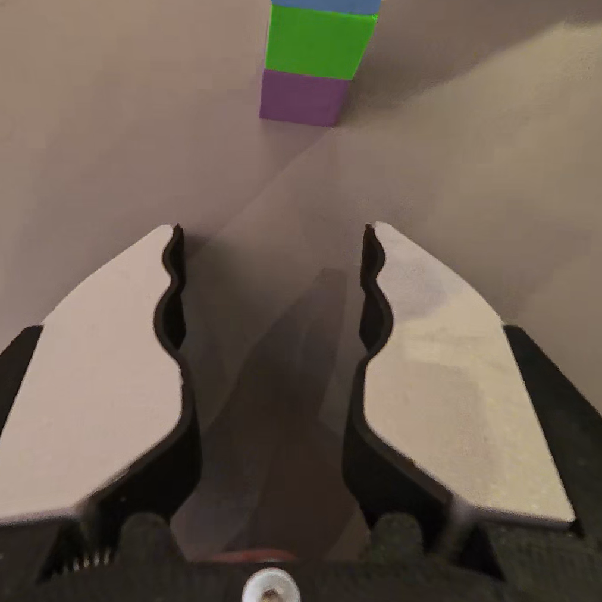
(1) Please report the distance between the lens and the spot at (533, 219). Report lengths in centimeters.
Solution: 16.6
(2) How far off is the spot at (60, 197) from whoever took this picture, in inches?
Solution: 5.5
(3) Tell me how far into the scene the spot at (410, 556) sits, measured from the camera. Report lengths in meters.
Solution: 0.059
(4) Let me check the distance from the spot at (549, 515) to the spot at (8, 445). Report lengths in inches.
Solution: 2.9
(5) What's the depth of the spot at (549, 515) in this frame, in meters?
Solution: 0.064
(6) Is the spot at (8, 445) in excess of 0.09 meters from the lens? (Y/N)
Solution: N
